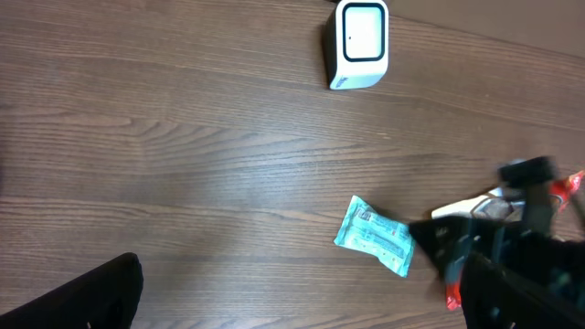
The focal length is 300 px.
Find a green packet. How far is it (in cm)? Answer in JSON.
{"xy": [370, 234], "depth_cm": 49.5}
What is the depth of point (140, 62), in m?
0.444
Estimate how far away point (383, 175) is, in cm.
52.0
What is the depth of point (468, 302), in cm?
8.2
